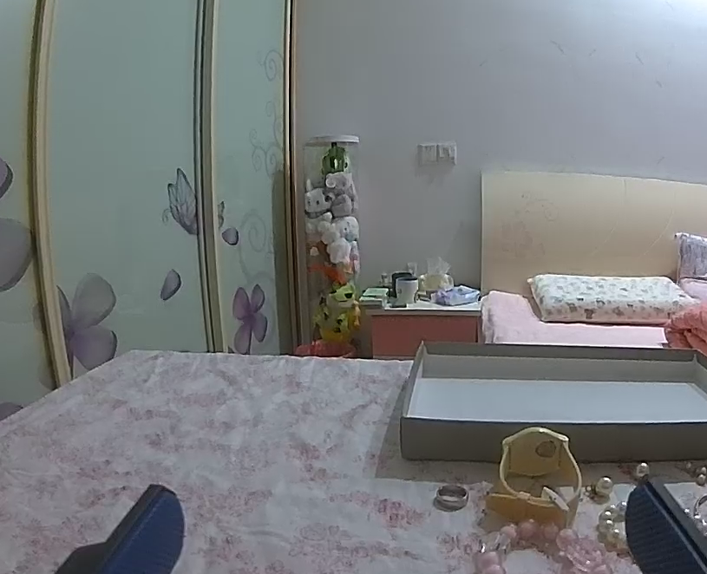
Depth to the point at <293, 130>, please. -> 97.4 inches or so.
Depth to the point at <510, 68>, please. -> 88.5 inches or so.
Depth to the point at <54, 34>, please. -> 35.7 inches or so.
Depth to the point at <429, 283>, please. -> 90.5 inches or so.
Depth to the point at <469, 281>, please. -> 95.3 inches or so.
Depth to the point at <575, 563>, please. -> 9.7 inches or so.
